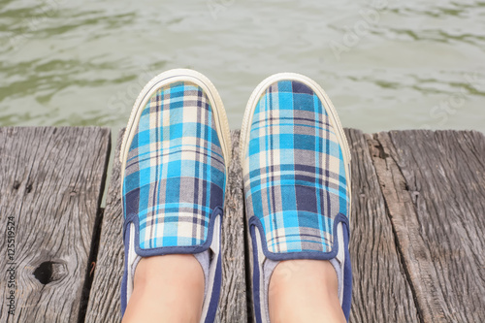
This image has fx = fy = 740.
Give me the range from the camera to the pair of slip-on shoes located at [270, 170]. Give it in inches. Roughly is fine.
Roughly 26 in.
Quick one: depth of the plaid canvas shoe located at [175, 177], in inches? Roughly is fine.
Roughly 25 in.
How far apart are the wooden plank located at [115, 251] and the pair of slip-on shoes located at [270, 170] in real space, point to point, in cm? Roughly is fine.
Roughly 15 cm.
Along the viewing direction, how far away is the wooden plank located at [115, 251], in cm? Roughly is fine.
Roughly 65 cm.
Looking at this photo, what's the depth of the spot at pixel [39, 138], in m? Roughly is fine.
Roughly 0.75 m.
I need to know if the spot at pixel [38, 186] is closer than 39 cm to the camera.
No.
